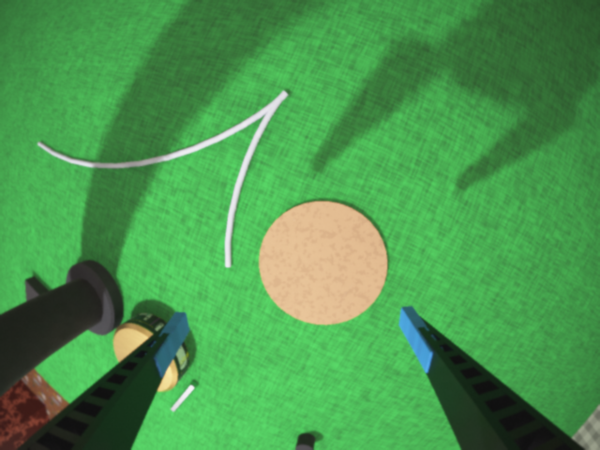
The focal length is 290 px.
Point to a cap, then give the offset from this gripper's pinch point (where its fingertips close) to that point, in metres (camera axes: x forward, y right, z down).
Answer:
(306, 442), offset (0.123, 0.010, 0.187)

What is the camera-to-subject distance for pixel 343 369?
0.814ft

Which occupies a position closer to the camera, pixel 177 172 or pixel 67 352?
pixel 177 172

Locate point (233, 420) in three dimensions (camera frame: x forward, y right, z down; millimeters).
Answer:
(282, -77, 227)

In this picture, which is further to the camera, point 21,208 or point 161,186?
point 21,208

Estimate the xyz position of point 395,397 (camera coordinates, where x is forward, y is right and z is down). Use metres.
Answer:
(0.245, 0.094, 0.170)

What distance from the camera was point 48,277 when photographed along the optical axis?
30.4 cm

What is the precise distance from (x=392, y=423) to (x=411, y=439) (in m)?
0.041

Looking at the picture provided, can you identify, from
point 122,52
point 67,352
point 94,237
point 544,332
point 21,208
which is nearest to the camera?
point 544,332

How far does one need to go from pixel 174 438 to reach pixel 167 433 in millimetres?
13

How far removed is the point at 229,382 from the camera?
0.272m

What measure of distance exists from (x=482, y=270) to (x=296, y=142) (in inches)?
7.44

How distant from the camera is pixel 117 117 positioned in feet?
0.808

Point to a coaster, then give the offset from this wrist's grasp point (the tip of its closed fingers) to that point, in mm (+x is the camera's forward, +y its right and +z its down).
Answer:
(322, 262), offset (99, 21, -16)

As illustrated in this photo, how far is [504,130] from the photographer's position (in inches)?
7.60

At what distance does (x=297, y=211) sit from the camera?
0.228 meters

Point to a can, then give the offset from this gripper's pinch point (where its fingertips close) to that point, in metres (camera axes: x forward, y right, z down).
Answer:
(138, 335), offset (0.108, -0.153, 0.061)

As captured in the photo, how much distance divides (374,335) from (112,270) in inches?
10.99

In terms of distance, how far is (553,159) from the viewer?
0.614 feet

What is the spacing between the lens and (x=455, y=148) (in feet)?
0.668
